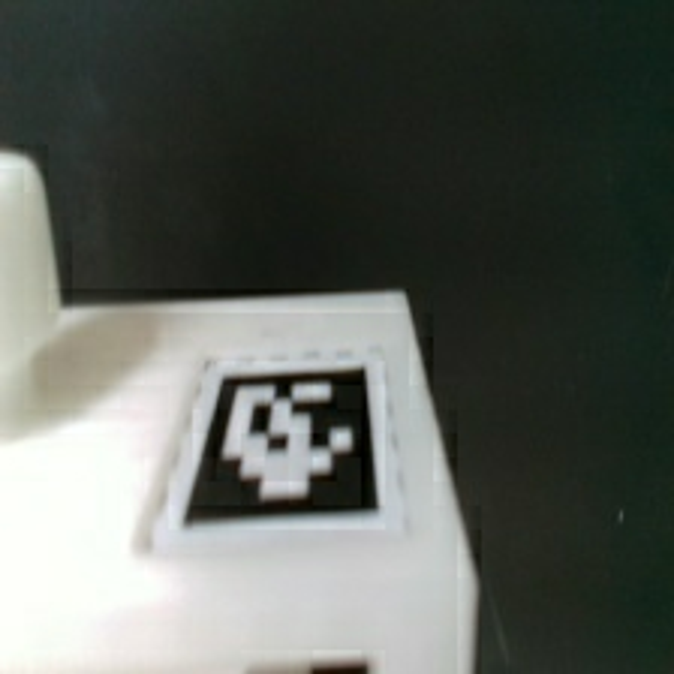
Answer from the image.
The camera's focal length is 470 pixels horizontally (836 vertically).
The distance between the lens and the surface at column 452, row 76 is 14.0 cm.
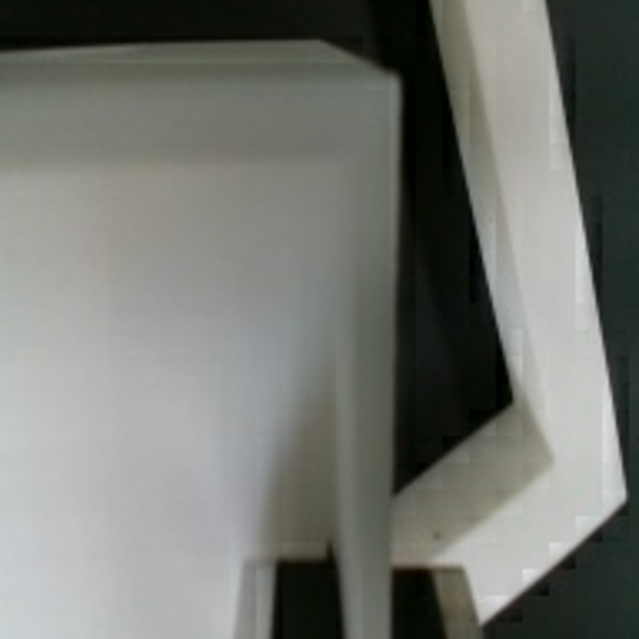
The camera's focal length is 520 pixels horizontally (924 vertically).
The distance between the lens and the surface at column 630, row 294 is 18.6 cm.
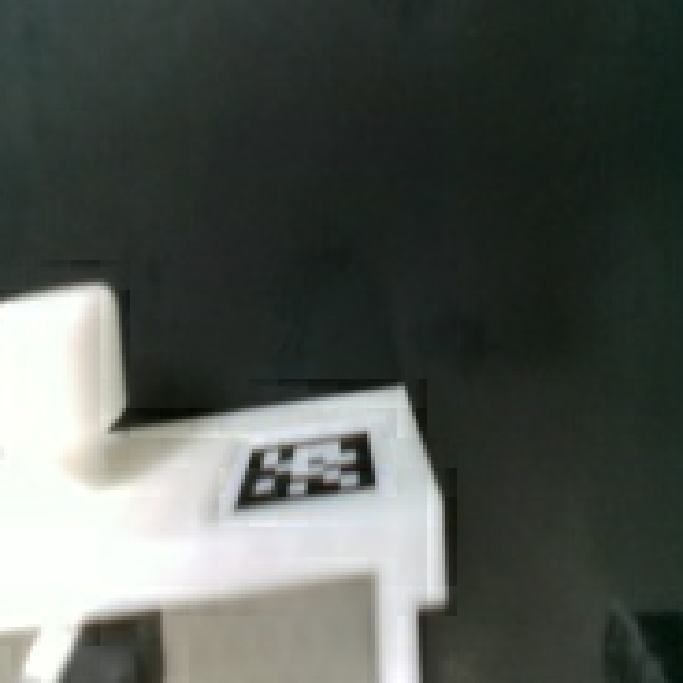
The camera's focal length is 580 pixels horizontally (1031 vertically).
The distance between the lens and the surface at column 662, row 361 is 11.9 cm.
